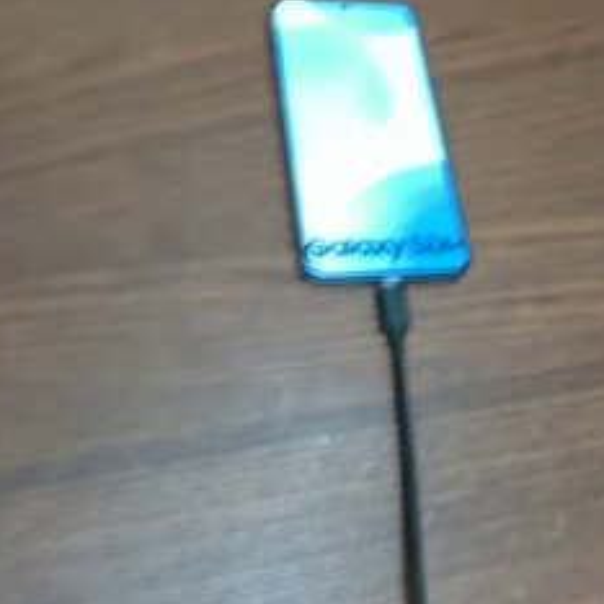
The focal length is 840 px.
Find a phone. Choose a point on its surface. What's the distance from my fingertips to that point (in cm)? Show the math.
Where the fingertips would meet: pixel (339, 551), depth ~ 9.5 cm
Phone: pixel (372, 176), depth ~ 38.0 cm
Ahead = object depth - fingertip depth = 38.0 - 9.5 = 28.5 cm
Right of the fingertips ~ 1.2 cm
Down from the fingertips ~ -6.9 cm
Distance = sqrt(ahead**2 + right**2 + down**2) = sqrt(28.5**2 + 1.2**2 + (-6.9)**2) = 29.3 cm
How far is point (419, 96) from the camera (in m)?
0.409
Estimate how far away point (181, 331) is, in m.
0.333
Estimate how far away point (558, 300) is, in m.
0.377
